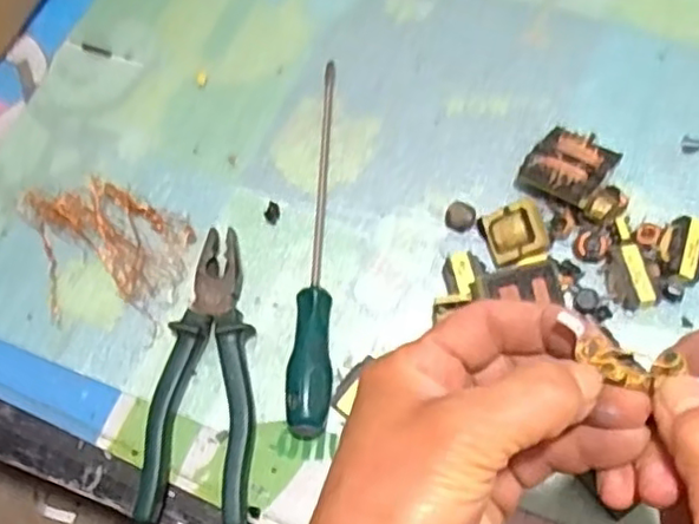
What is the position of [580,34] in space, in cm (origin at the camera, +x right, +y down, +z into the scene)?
(17.5, -17.3, 56.9)

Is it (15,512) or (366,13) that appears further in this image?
(15,512)

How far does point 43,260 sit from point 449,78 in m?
0.335

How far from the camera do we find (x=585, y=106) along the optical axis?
543 mm

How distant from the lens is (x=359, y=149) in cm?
55.1

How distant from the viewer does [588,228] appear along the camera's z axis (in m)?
0.497

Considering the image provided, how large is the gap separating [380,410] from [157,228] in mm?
335

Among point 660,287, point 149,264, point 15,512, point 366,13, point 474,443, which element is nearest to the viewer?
point 474,443

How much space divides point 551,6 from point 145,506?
1.539 feet

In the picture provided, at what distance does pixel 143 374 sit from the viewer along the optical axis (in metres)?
0.497

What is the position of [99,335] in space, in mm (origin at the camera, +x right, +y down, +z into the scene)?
(-176, 52, 512)

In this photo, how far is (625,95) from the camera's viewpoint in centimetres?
54.3

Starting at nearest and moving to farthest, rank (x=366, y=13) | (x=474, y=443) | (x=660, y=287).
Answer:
(x=474, y=443) → (x=660, y=287) → (x=366, y=13)

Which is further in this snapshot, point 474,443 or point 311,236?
point 311,236

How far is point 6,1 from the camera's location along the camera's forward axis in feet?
1.965

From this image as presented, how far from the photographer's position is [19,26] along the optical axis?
24.61 inches

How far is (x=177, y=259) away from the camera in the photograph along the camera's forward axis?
521 millimetres

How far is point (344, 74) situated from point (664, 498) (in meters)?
0.428

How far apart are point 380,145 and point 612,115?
0.167m

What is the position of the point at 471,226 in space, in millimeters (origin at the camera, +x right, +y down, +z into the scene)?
(84, -25, 514)

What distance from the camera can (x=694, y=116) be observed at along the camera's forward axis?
1.735 ft

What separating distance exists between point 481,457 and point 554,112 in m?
0.381

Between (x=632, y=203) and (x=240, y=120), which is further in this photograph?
(x=240, y=120)
